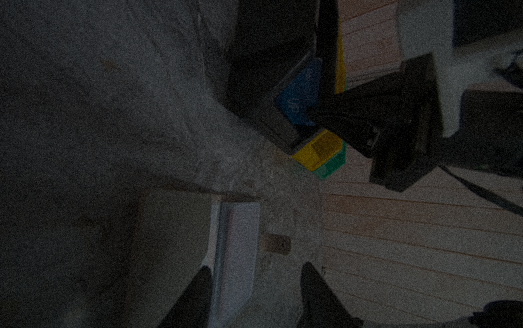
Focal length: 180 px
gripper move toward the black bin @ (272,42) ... right: 1 cm, up: 11 cm, forward: 10 cm
